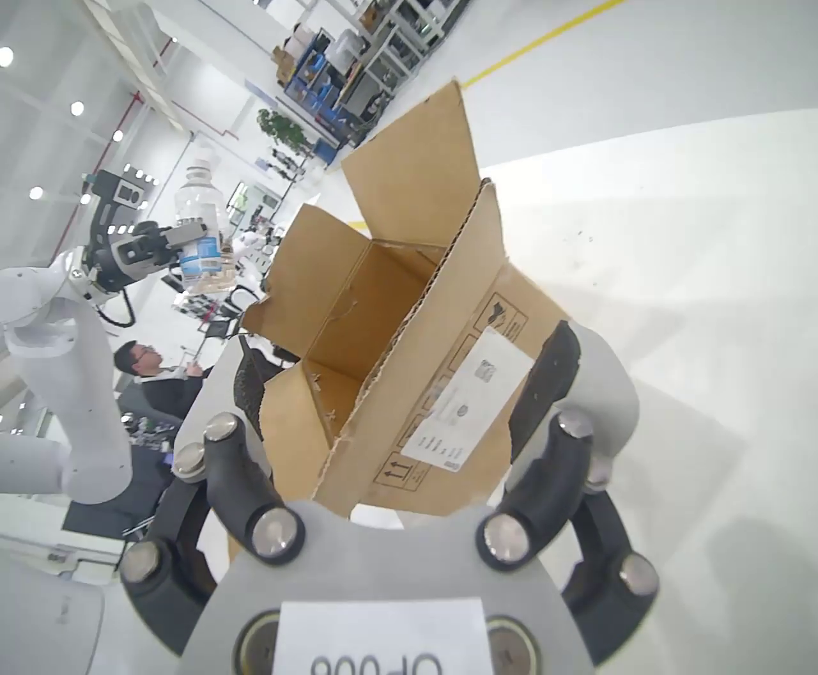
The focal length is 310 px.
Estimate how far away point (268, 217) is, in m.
6.334
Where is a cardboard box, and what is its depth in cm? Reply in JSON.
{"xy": [385, 317], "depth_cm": 42.3}
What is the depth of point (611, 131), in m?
1.171
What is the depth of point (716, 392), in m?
0.214
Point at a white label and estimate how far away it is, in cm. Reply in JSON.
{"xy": [424, 636], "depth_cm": 4.4}
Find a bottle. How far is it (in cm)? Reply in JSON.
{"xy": [206, 261], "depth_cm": 40.4}
